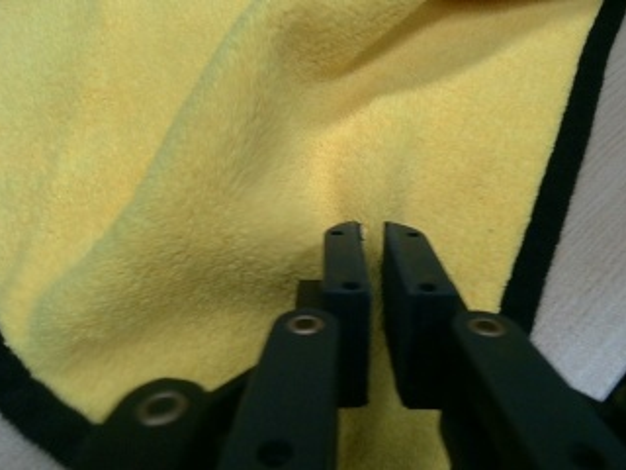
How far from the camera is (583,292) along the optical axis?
0.11 meters

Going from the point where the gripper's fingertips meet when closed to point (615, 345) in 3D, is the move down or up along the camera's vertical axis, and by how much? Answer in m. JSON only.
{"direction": "down", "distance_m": 0.022}

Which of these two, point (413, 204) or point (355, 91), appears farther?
point (355, 91)

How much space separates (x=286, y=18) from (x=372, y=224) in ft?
0.19

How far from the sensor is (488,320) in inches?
2.72

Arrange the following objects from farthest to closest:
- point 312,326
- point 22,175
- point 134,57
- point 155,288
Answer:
point 134,57 → point 22,175 → point 155,288 → point 312,326

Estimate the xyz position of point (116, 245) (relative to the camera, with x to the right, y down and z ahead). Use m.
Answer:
(-0.045, 0.002, 0.099)

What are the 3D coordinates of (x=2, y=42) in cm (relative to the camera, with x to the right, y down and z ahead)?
(-10.9, -6.8, 15.1)

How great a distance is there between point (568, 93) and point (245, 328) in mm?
129

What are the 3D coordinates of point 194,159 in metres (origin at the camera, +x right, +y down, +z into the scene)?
(-0.028, -0.018, 0.102)

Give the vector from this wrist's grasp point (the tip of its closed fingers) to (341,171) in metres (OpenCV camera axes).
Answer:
(-0.007, -0.024, 0.005)

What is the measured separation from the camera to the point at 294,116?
121mm

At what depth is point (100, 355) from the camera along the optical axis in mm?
96

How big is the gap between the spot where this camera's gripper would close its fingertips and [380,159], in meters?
0.03

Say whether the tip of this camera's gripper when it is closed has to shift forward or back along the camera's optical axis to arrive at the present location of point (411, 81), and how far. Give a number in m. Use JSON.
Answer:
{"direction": "forward", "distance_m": 0.026}

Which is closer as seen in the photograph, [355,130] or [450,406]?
[450,406]

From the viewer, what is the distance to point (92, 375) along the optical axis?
95mm

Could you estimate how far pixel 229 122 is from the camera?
0.10 meters

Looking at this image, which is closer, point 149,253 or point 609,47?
point 149,253

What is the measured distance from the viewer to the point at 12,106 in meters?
0.14

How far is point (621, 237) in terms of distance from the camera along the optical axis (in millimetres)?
119

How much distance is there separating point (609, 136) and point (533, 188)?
0.05m

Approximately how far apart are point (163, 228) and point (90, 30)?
0.333ft

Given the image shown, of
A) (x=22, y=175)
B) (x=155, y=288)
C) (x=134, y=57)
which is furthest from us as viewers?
(x=134, y=57)

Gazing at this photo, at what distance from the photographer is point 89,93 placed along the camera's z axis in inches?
5.47

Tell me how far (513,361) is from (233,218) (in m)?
0.07

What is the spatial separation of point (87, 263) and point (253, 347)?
44 millimetres
